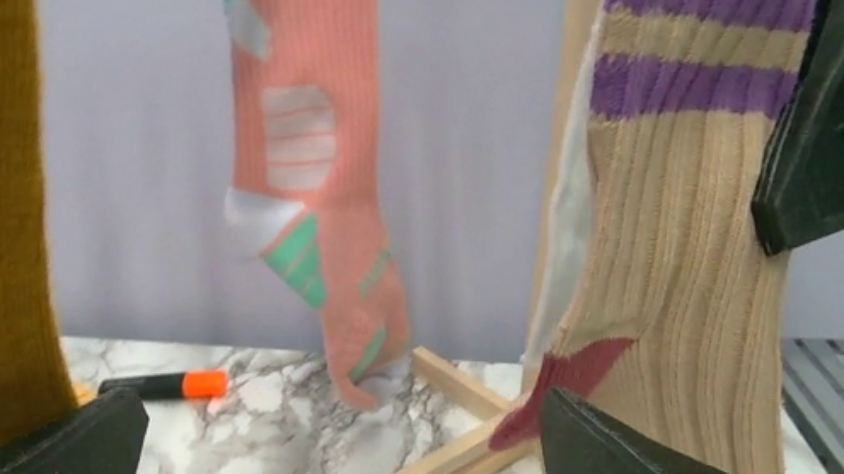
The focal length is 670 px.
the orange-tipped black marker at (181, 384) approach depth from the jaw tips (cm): 23.9
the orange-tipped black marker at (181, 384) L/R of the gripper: left
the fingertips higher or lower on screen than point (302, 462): higher
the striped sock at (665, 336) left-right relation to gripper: right
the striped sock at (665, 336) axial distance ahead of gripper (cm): 2.8
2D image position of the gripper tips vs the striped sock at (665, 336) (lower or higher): lower
